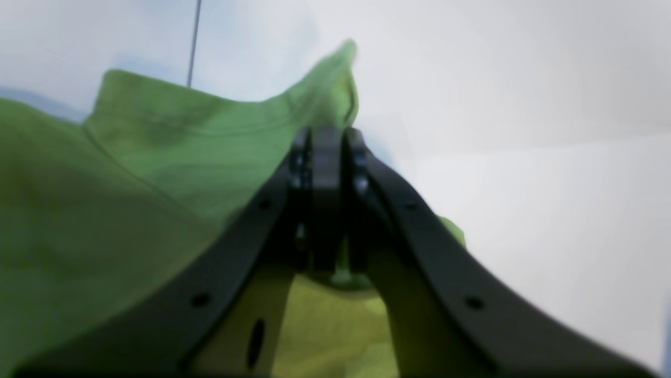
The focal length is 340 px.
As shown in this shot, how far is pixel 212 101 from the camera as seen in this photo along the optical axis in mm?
163

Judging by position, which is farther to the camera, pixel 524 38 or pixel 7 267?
pixel 524 38

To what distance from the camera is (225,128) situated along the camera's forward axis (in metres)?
0.16

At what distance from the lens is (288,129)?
0.16 m

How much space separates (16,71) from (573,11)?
318 millimetres

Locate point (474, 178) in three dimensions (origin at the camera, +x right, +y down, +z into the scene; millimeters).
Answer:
(83, -6, 200)

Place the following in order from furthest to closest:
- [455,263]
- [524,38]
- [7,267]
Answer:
[524,38], [7,267], [455,263]

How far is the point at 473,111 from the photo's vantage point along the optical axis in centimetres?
20.0

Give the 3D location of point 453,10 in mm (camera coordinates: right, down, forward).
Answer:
(71, -107, 198)

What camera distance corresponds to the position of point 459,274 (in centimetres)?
6.3

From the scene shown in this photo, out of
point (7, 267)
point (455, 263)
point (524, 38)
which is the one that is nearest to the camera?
point (455, 263)

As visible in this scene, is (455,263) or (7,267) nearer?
(455,263)

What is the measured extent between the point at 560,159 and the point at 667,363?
16.4 cm

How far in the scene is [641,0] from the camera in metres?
0.22

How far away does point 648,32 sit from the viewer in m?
0.23

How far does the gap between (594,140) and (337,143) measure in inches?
8.16

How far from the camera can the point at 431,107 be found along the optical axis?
19.5cm

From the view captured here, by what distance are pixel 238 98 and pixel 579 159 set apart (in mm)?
213

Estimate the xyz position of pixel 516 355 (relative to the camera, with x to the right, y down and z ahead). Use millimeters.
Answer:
(25, 23, 47)

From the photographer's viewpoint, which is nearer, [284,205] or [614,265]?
[284,205]

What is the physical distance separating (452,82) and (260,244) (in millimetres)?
170

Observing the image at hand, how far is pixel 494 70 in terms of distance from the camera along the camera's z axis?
203mm

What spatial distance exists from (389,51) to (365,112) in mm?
38
